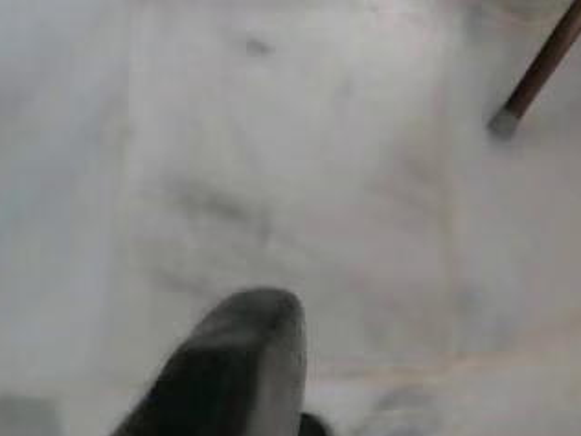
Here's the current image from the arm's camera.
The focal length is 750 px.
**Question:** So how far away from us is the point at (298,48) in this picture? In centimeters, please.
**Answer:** 76.9 centimeters.

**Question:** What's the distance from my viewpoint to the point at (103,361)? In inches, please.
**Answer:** 28.1 inches.

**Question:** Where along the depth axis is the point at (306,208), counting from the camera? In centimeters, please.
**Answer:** 72.5 centimeters.

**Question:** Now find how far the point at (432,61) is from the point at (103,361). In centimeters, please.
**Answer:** 43.9 centimeters.

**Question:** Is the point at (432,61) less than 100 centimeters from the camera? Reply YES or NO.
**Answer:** YES.

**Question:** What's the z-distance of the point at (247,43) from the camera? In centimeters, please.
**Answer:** 77.6 centimeters.

